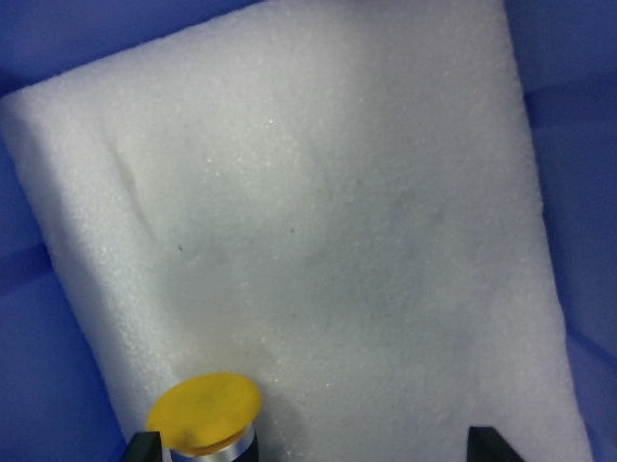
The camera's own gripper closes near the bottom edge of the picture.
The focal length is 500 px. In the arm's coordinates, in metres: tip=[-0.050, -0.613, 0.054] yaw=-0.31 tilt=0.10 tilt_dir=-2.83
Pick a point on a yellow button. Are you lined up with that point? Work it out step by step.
Yellow button: at (205, 413)
Spot straight below the gripper: (311, 404)
Gap right in the image ≈ -0.034 m
Gap up in the image ≈ 0.006 m
Image right, in the arm's axes = (cos(yaw), sin(yaw)) = (cos(-0.31), sin(-0.31)) = (0.952, -0.305)
Image up, in the arm's axes = (-sin(yaw), cos(yaw)) = (0.305, 0.952)
Move = gap right · image right + gap up · image up = -0.034 · (0.952, -0.305) + 0.006 · (0.305, 0.952) = (-0.031, 0.016) m
Target = tip + move = (-0.050, -0.613) + (-0.031, 0.016) = (-0.081, -0.597) m
Distance to move = √((-0.031)² + 0.016²) = 0.035 m
Lined up (within 0.02 m)? 0.035 ≥ 0.02, so no
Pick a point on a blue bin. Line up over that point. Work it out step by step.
Blue bin: at (21, 435)
Spot straight below the gripper: (311, 404)
Gap right in the image ≈ -0.087 m
Gap up in the image ≈ 0.008 m, after correcting for the viewing angle (in raw pixels, the point is below the landing spot)
Image right, in the arm's axes = (cos(yaw), sin(yaw)) = (cos(-0.31), sin(-0.31)) = (0.952, -0.305)
Image up, in the arm's axes = (-sin(yaw), cos(yaw)) = (0.305, 0.952)
Move = gap right · image right + gap up · image up = -0.087 · (0.952, -0.305) + 0.008 · (0.305, 0.952) = (-0.080, 0.034) m
Target = tip + move = (-0.050, -0.613) + (-0.080, 0.034) = (-0.130, -0.579) m
Distance to move = √((-0.080)² + 0.034²) = 0.087 m
Lined up already (within 0.02 m)? 0.087 ≥ 0.02, so no
